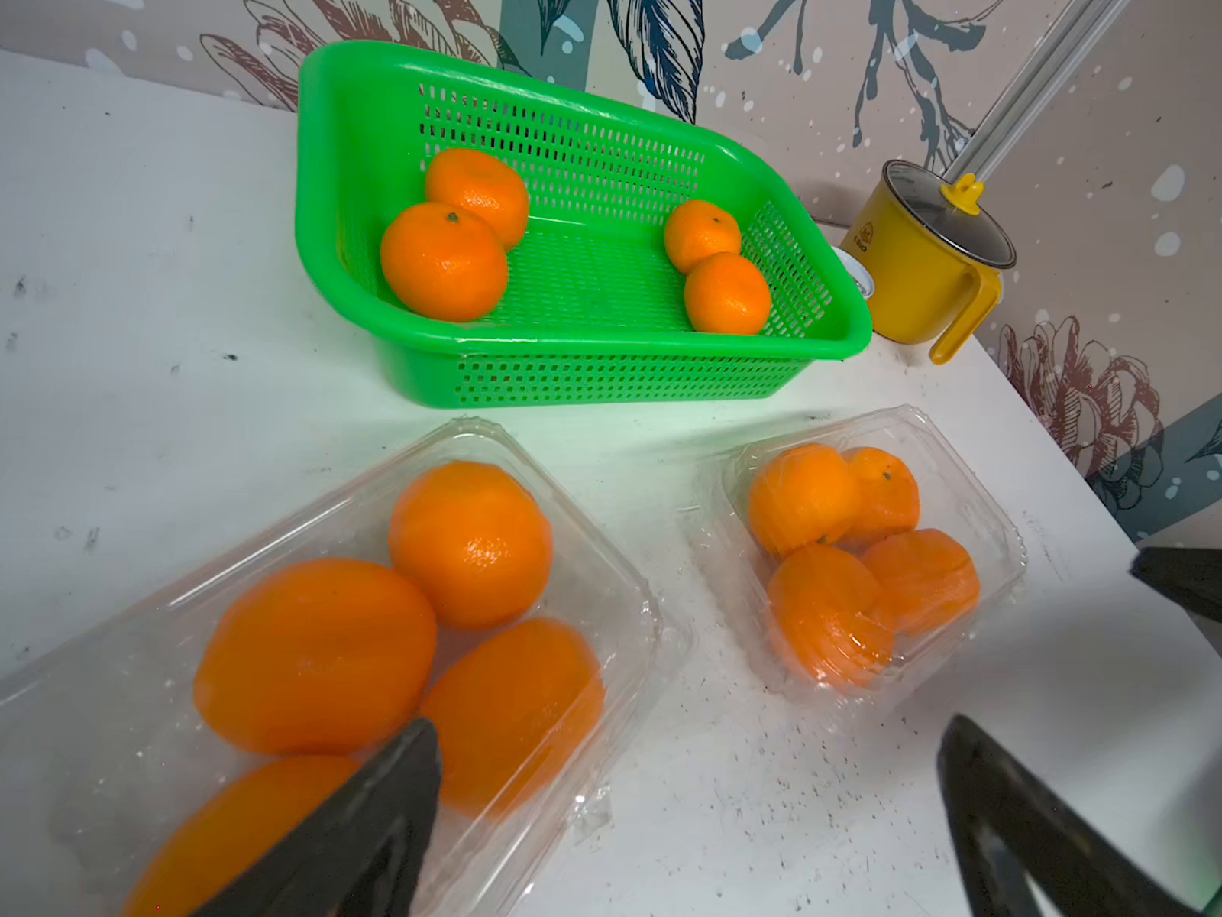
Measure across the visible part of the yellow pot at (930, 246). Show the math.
Physical size ~ 16.7 cm
Edges: (857, 216), (1000, 295)
Size in pixels = sqrt((1000 - 857)**2 + (295 - 216)**2) = 163 px
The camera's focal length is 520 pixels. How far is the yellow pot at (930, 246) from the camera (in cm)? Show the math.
Depth = focal length * physical size / size in pixels = 520 * 16.7 / 163 = 53.3 cm
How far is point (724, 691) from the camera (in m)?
0.297
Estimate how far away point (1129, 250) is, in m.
0.602
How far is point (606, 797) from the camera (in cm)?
24.6
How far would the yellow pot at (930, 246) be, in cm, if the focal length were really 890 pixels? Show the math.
Depth = focal length * physical size / size in pixels = 890 * 16.7 / 163 = 91.2 cm
